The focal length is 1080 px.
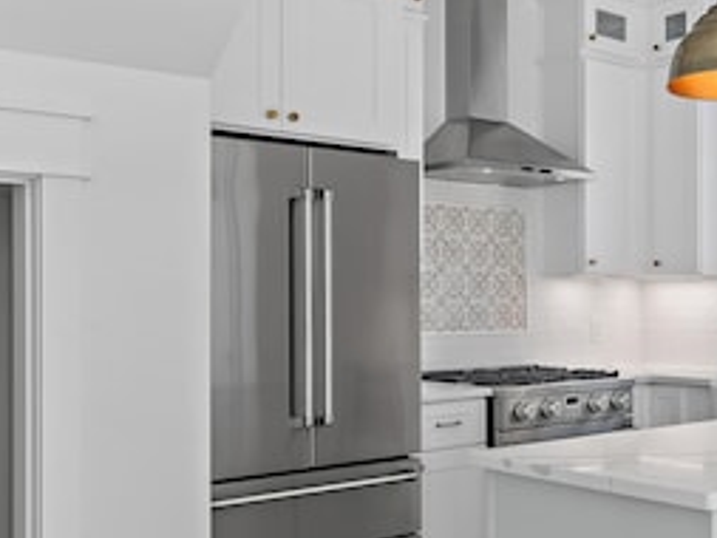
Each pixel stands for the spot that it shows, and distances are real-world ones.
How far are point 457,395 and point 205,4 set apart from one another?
1.92 m

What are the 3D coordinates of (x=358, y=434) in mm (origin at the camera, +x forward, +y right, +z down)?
(3795, 8, 574)

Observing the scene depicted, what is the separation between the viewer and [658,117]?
516cm

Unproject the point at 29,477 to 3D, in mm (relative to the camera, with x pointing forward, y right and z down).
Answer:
(2822, -780, 510)

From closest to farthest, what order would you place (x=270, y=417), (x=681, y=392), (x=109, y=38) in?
(x=109, y=38) < (x=270, y=417) < (x=681, y=392)

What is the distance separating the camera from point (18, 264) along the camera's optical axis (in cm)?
290

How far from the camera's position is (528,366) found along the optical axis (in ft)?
16.5

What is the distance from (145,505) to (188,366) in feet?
1.22

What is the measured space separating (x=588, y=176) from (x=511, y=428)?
1.31m

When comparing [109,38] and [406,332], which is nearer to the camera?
[109,38]

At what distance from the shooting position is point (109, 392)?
290cm

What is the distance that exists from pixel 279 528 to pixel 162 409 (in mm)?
851

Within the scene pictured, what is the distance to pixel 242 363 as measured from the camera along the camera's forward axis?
11.7 feet

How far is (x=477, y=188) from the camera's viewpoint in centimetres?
510

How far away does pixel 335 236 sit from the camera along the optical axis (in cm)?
377

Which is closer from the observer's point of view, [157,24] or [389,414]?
[157,24]

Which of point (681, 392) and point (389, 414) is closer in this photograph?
point (389, 414)

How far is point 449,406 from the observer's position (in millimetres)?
4182

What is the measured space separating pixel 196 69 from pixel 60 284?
0.66 meters

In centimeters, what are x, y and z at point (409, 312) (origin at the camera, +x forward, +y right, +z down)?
(394, 19, 16)

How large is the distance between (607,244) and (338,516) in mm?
2077

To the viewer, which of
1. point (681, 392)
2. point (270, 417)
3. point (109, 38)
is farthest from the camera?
point (681, 392)

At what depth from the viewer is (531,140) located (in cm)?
473
